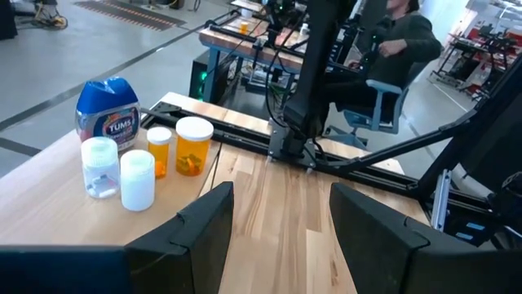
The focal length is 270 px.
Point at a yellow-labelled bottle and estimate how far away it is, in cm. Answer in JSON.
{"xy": [158, 134], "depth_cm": 30.8}
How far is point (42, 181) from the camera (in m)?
0.284
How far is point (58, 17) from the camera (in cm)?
343.8
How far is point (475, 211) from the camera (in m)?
0.690
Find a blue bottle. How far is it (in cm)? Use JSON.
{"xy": [108, 106], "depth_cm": 30.6}
